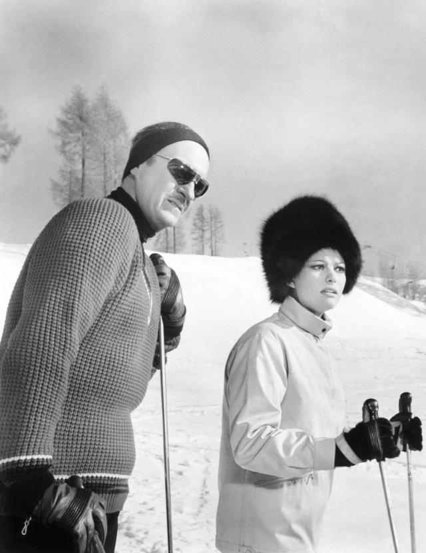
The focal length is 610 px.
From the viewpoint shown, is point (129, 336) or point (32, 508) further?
point (129, 336)

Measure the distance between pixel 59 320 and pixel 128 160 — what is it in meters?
0.52

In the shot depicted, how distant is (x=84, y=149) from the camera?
1742 centimetres

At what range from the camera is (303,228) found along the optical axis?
5.05 feet

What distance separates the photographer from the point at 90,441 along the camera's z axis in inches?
40.1

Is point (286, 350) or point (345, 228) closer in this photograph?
point (286, 350)

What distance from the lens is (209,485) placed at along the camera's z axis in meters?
3.55

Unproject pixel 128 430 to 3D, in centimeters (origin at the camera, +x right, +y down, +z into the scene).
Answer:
(-15, 28, 112)

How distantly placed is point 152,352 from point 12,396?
350mm

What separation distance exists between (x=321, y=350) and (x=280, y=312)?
0.43ft

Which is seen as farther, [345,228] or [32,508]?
[345,228]

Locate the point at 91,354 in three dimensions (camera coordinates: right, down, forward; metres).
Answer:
(-0.20, 0.13, 1.02)

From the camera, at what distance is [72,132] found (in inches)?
694

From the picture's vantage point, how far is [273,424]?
1.17m

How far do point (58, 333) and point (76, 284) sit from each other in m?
0.08

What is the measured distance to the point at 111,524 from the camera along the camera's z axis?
1.10 m

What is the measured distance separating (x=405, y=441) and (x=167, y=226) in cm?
66

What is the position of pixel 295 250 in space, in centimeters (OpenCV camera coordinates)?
(20, -6, 151)

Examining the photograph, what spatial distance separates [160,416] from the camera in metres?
5.99

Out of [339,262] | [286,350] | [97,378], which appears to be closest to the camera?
[97,378]

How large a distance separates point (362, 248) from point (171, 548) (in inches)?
35.2

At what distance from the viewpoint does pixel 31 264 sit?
101 centimetres

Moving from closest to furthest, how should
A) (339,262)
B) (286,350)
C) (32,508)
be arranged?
(32,508), (286,350), (339,262)
